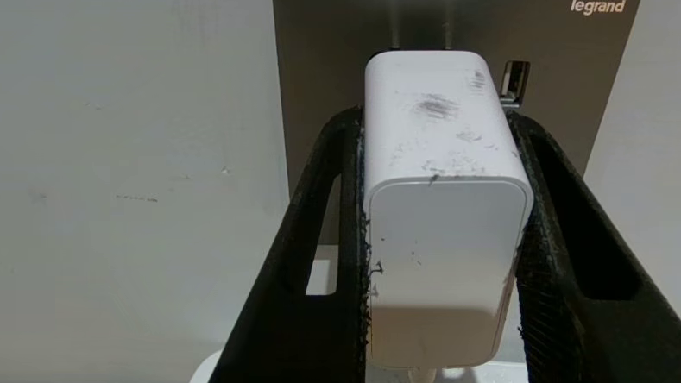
<question>the depth at the wall socket at column 317, row 33?</question>
<answer>130 mm</answer>
<question>What's the depth to the point at column 621, row 23?</question>
<answer>123 mm</answer>
<question>I want to know how far the adapter at column 443, row 204 is from the camera.</question>
<answer>96 mm</answer>
